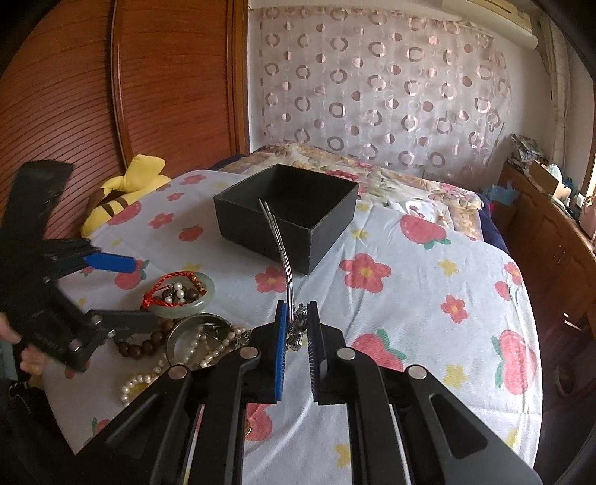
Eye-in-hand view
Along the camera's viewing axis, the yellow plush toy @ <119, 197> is 57 centimeters out.
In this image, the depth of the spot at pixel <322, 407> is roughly 13 centimeters.
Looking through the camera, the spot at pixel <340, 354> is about 8 centimeters away.
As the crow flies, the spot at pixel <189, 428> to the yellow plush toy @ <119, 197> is 79 centimeters.
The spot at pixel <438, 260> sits 25 centimeters from the camera.
